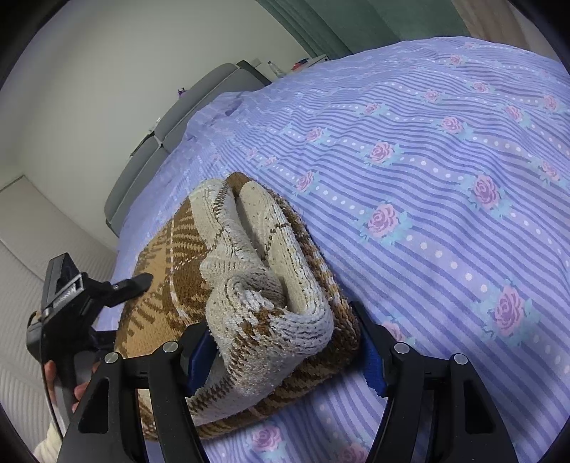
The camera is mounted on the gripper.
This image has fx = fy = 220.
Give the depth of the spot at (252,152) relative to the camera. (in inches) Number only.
11.9
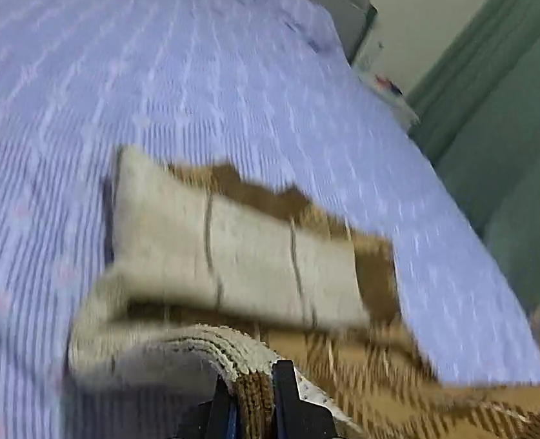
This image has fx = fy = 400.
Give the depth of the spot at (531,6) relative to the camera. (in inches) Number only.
62.0
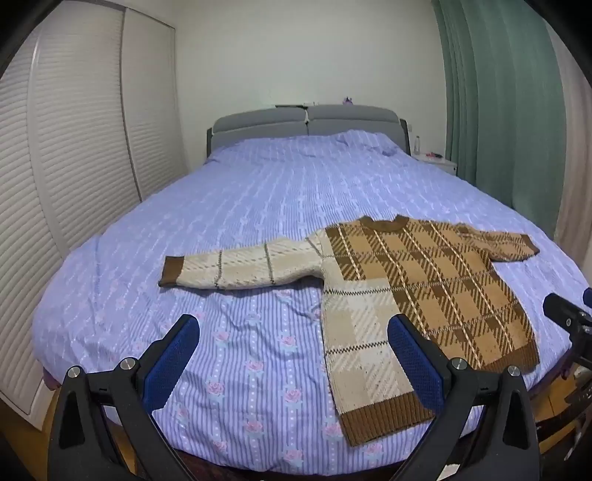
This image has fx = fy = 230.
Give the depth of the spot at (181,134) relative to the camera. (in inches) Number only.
81.9
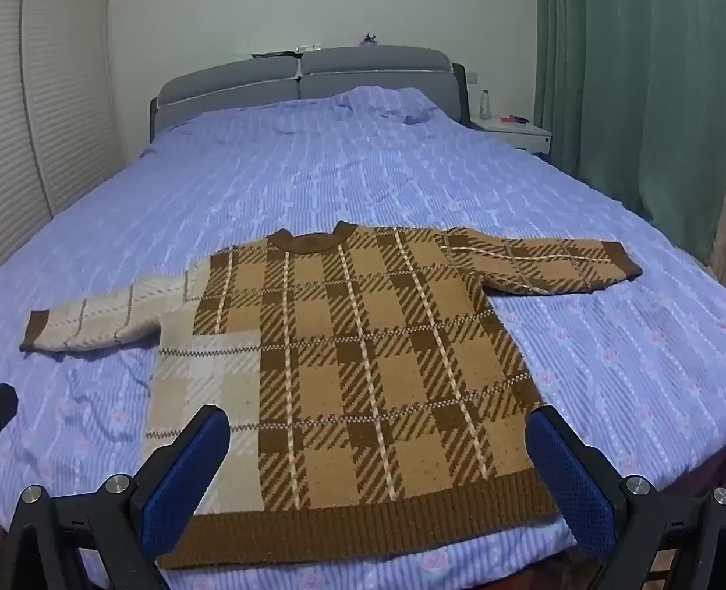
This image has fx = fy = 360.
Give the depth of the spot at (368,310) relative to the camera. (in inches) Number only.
16.0
